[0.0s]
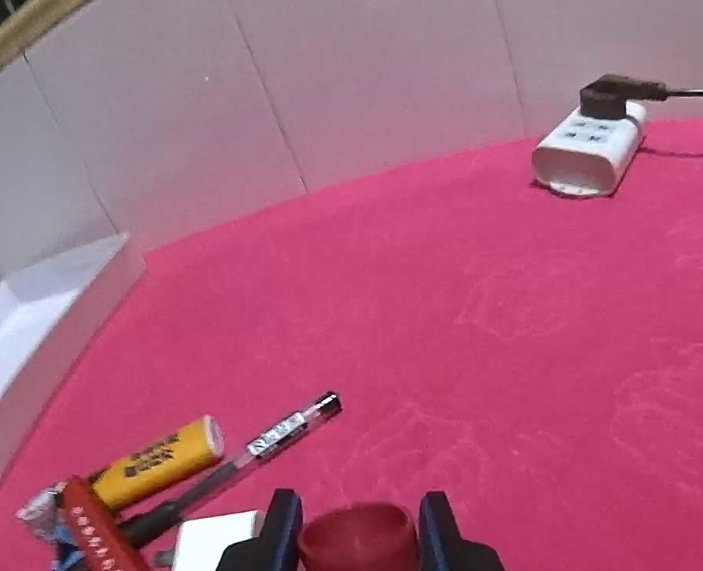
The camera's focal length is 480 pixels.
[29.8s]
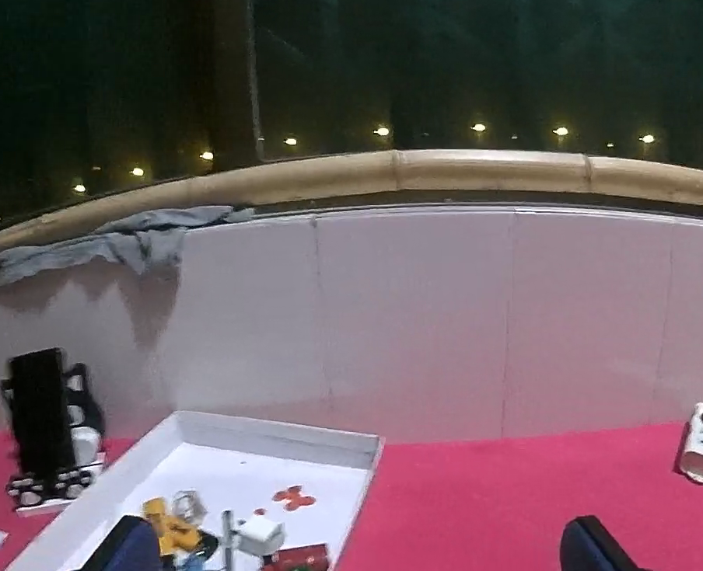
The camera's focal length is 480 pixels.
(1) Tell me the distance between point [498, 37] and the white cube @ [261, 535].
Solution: 66.3 centimeters
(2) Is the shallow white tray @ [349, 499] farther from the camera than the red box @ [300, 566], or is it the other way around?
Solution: The shallow white tray
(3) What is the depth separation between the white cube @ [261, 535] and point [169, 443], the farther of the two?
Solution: 16.1 centimeters
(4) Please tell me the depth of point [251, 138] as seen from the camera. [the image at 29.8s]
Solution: 54.8 centimeters
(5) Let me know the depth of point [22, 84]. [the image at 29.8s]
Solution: 55.8 centimeters
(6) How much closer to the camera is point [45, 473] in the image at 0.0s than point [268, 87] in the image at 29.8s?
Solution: 37.9 centimeters
